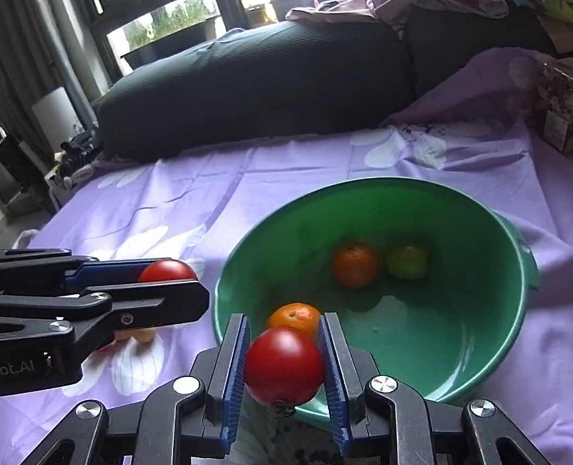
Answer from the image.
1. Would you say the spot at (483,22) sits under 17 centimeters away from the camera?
Nope.
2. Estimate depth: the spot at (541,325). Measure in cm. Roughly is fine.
20 centimeters.
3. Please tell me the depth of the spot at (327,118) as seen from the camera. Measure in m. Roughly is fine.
0.57 meters.
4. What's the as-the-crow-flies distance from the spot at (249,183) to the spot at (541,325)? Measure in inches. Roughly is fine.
16 inches.
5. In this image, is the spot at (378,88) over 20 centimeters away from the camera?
Yep.
